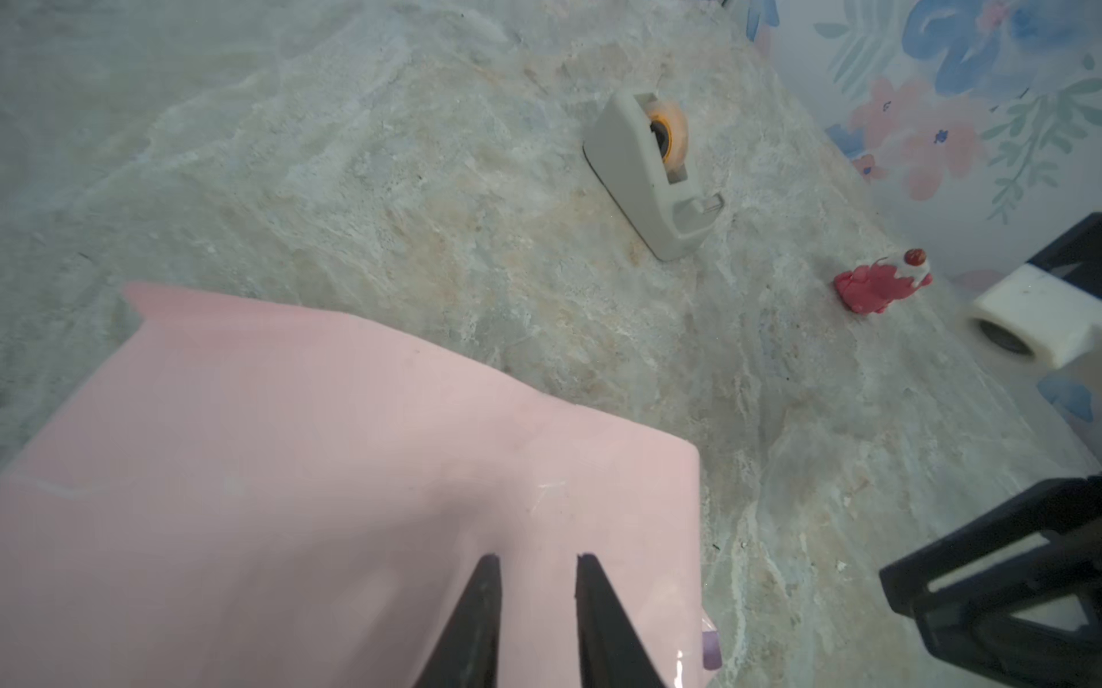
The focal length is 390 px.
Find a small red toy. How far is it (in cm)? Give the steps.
Position in the image: (874, 285)
Edges: (877, 260), (891, 302)
Span in pixels = sqrt((891 - 877)^2 + (302 - 260)^2) = 44 px
True span: about 3.6 cm
Depth = focal length * true span / span in pixels = 390 * 3.6 / 44 = 31.9 cm
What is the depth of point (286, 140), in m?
0.239
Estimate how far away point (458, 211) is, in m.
0.259
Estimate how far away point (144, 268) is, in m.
0.187
